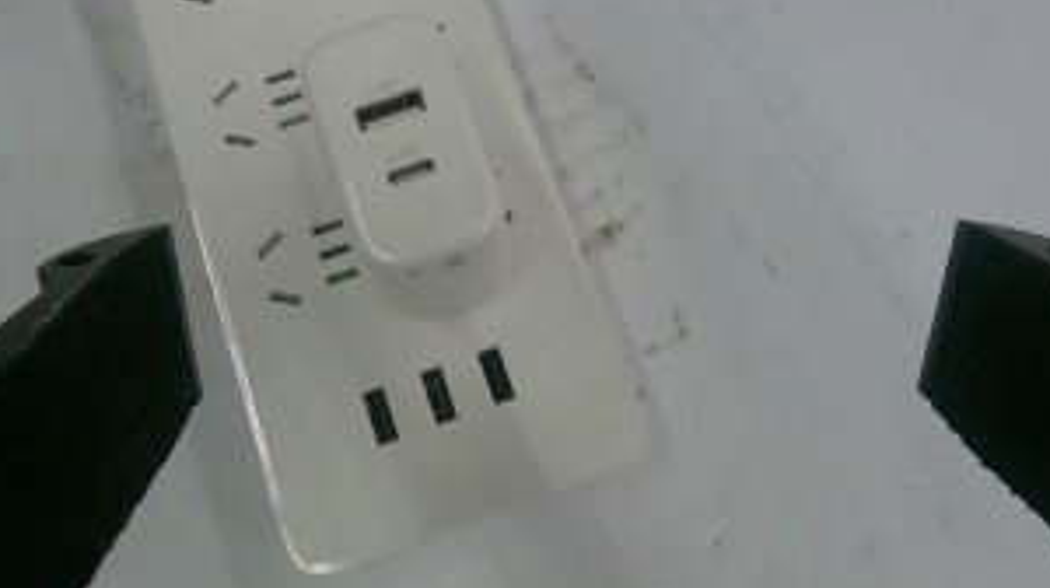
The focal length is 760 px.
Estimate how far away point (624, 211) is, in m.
0.214
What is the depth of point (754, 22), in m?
0.226
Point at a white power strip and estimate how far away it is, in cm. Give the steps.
Location: (439, 376)
Opposite edges: (202, 228), (530, 119)
Size in pixels = √((530 − 202)² + (228 − 119)²) = 346 px
True size ≈ 8.4 cm
Depth = focal length × true size ÷ size in pixels = 760 × 8.4 ÷ 346 = 18.5 cm
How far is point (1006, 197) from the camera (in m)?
0.214
